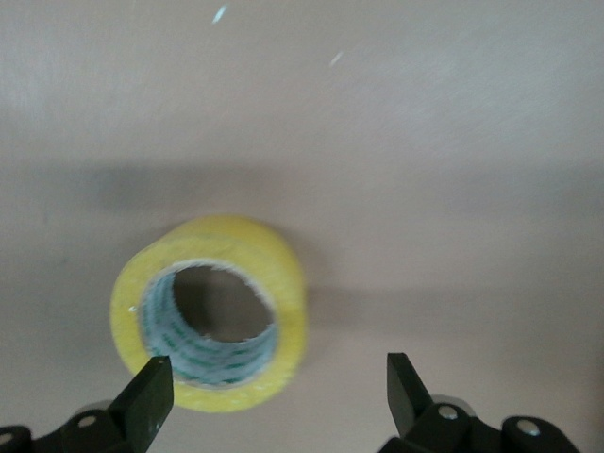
In the wrist camera image, the vertical offset of the tape @ [221, 377] from the gripper's pointing line is 0.04 m down.
Counting only the direction the gripper points, the tape @ [221, 377] is ahead of the jaw tips by 0.05 m.
